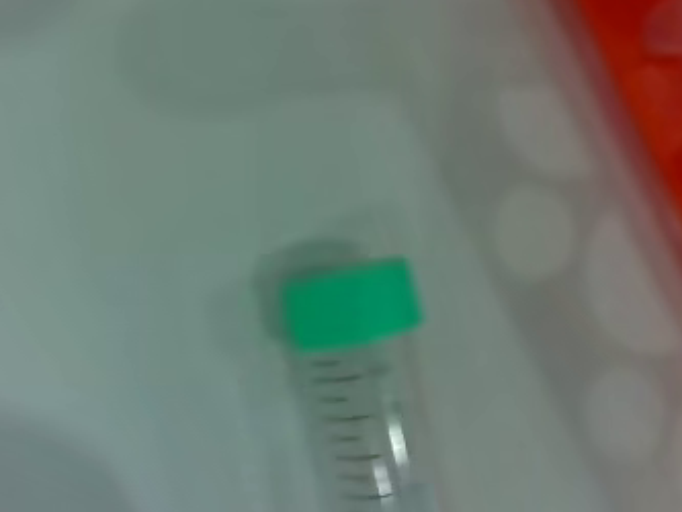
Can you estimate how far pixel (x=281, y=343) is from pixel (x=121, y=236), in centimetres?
about 3.2 centimetres
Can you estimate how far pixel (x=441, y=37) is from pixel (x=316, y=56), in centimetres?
about 2.5 centimetres
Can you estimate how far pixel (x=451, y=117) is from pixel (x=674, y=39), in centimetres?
about 4.0 centimetres
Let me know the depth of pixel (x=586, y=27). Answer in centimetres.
about 23.4 centimetres
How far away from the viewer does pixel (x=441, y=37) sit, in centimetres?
about 22.1 centimetres
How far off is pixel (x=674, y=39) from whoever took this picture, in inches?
about 8.7 inches
